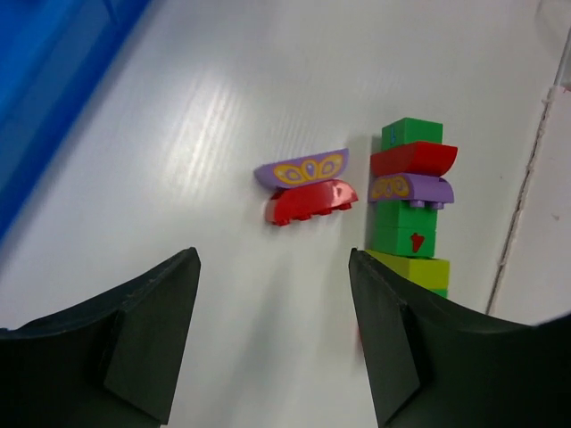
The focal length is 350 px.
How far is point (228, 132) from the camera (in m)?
0.25
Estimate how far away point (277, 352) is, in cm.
26.5
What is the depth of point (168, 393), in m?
0.11
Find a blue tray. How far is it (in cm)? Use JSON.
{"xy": [58, 44], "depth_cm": 16.4}
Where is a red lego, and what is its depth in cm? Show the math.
Position in the image: (302, 202)
Opposite edges: (265, 212), (353, 189)
Apparent size = sqrt((353 - 265)^2 + (212 - 189)^2) = 91 px
Physical size ≈ 6.5 cm
Depth = focal length * physical size / apparent size = 350 * 6.5 / 91 = 25.0 cm
